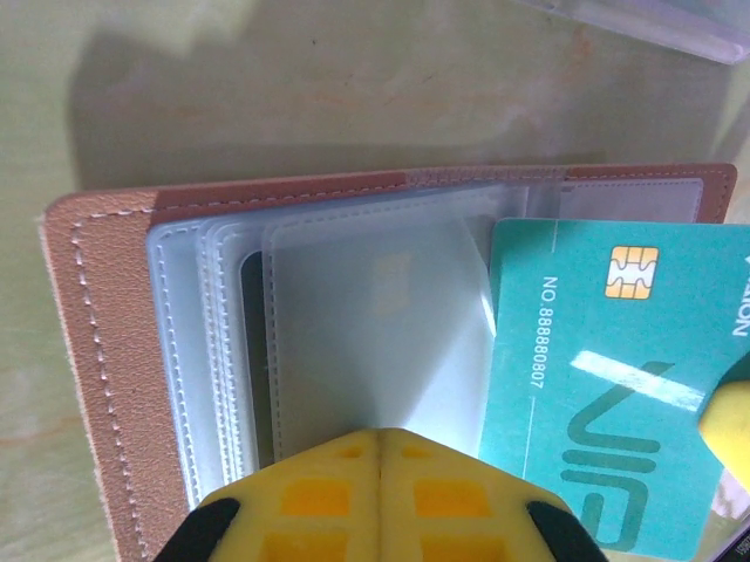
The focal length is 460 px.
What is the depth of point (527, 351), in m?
0.103
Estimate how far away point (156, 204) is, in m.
0.064
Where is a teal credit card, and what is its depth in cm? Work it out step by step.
Pixel: (624, 316)
Edge pixels: (491, 380), (710, 393)
Apparent size = sqrt((710 - 491)^2 + (393 - 380)^2) = 219 px
Actual size ≈ 4.6 cm
Depth = focal length * actual size / apparent size = 460 * 4.6 / 219 = 9.7 cm
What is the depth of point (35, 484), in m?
0.073
